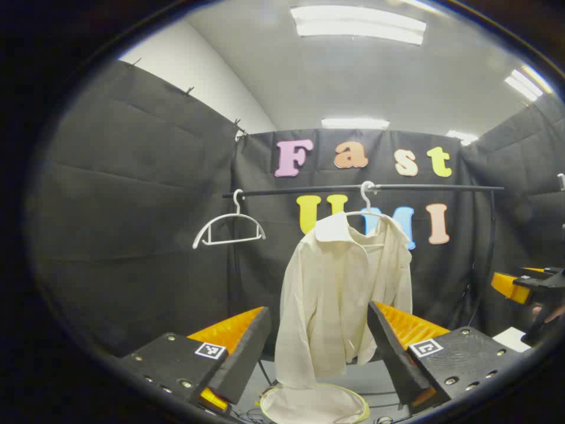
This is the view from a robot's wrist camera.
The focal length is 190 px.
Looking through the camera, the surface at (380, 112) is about 2.09 m away.
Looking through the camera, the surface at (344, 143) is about 1.27 m away.
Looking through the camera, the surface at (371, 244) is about 0.49 m away.
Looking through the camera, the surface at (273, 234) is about 1.27 m away.
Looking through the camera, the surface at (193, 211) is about 1.11 m away.
